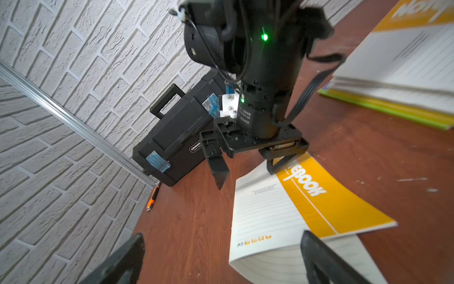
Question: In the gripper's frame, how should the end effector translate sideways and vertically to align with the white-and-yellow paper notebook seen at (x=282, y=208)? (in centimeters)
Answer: right: 8.3, then down: 8.6

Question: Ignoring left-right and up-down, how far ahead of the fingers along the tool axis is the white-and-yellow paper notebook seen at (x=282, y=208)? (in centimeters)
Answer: 10.0

